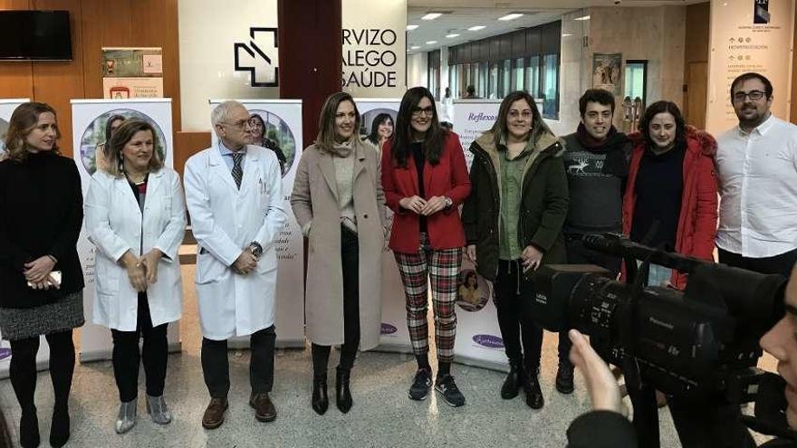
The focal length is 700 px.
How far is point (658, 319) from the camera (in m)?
1.068
